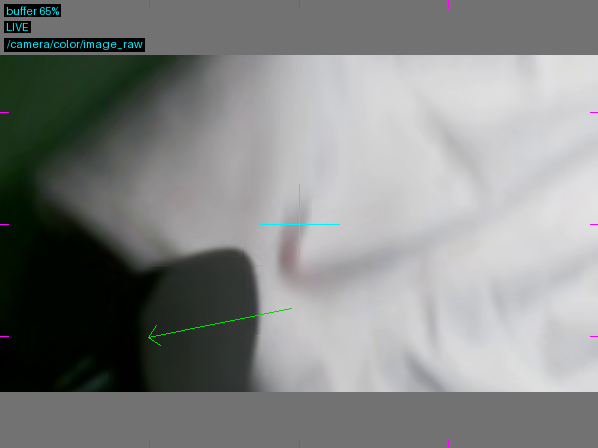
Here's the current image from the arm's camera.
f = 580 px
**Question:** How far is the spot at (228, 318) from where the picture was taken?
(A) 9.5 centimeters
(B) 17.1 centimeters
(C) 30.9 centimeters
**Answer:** (A)

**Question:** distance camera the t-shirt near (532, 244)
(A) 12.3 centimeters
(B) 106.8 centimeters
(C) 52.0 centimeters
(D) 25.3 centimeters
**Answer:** (D)

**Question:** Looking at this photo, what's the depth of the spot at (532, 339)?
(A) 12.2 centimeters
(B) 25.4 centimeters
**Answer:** (B)

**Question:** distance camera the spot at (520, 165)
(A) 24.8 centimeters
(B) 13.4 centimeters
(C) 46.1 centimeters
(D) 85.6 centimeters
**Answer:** (A)

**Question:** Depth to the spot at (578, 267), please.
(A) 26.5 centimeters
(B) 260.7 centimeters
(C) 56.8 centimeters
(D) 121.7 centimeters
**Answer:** (A)

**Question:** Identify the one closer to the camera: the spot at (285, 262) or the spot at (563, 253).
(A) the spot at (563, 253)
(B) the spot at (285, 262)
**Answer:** (B)

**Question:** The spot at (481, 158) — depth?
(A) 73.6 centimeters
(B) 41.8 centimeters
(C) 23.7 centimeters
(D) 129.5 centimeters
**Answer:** (C)

